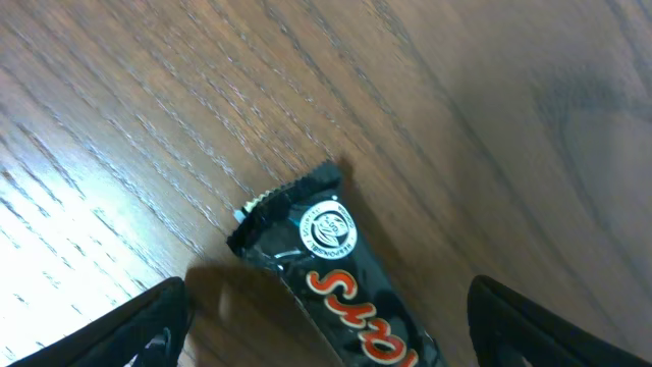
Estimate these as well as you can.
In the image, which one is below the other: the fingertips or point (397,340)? Point (397,340)
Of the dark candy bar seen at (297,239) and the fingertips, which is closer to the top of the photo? The dark candy bar seen at (297,239)
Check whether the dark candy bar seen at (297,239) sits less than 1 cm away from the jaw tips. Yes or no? No
